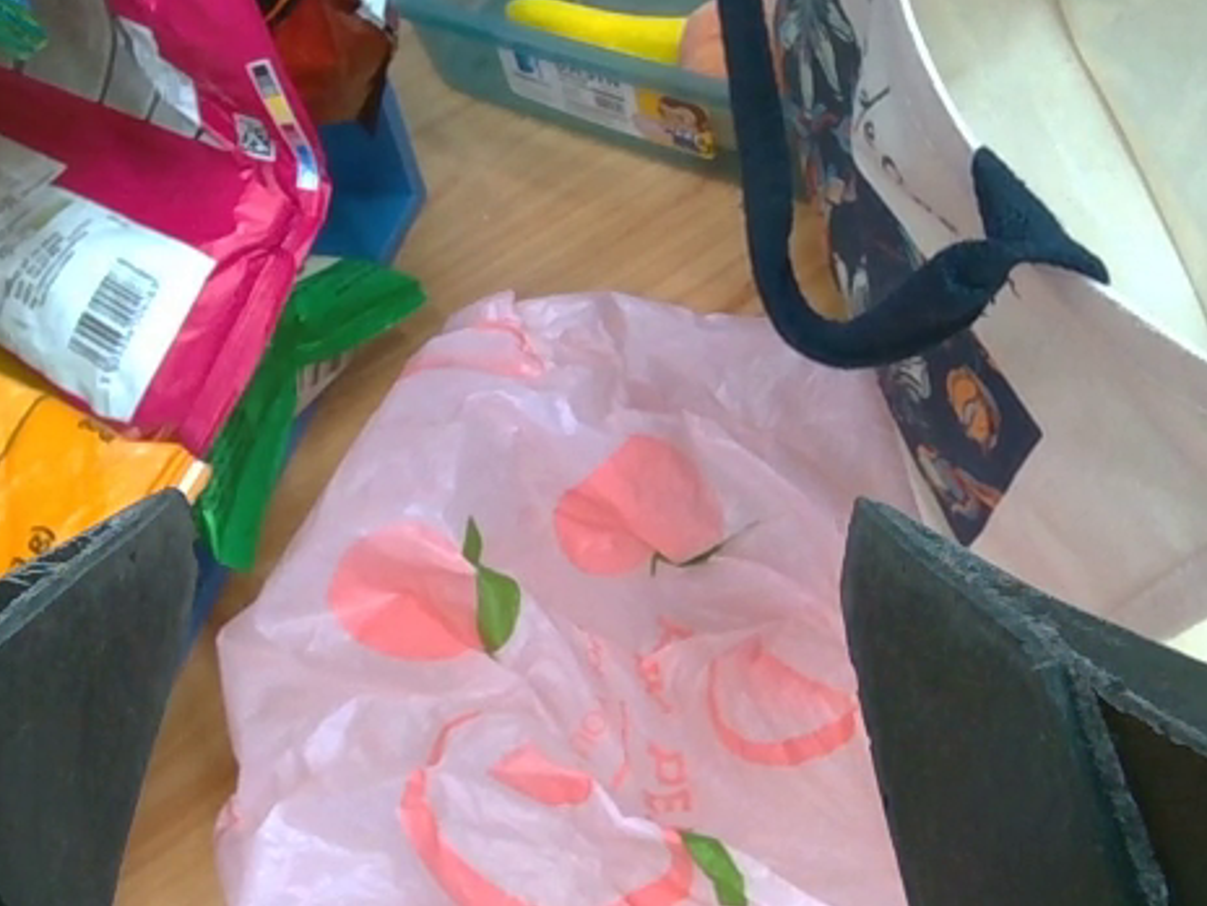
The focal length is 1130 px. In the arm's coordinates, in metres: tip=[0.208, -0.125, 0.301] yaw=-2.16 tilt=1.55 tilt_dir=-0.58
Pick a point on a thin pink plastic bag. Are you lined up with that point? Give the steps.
Thin pink plastic bag: at (555, 810)
Going straight down, the gripper lands at: (641, 845)
Offset right in the picture: about -0.021 m
Offset up in the picture: about 0.008 m
Picture right, in the arm's axes = (cos(yaw), sin(yaw)) = (cos(-2.16), sin(-2.16)) = (-0.556, -0.831)
Picture up, in the arm's axes = (-sin(yaw), cos(yaw)) = (0.831, -0.556)
Move = offset right * picture right + offset up * picture up = -0.021 * (-0.556, -0.831) + 0.008 * (0.831, -0.556) = (0.018, 0.013) m
Goal = tip + move = (0.208, -0.125) + (0.018, 0.013) = (0.226, -0.112) m
Distance to move = sqrt(0.018^2 + 0.013^2) = 0.022 m
Lined up (within 0.02 m)? 0.022 >= 0.02, so no
